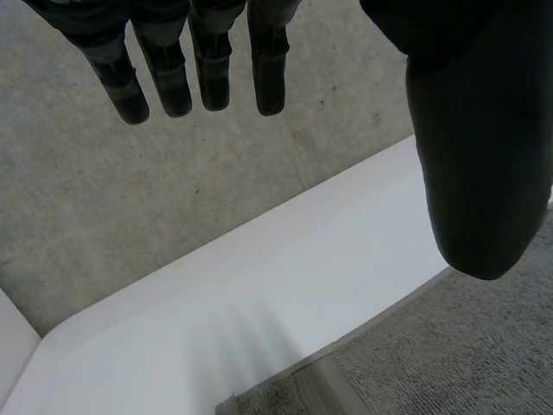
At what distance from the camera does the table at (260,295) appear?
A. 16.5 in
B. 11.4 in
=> A. 16.5 in
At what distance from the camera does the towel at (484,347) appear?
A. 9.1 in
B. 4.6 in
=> A. 9.1 in
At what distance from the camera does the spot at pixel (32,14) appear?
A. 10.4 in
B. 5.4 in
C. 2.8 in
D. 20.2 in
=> D. 20.2 in
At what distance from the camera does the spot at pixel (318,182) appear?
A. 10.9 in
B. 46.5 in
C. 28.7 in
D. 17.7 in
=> C. 28.7 in
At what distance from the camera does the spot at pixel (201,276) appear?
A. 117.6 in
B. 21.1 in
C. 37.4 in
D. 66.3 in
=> B. 21.1 in
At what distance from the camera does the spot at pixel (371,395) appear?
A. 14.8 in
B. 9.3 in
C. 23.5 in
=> B. 9.3 in
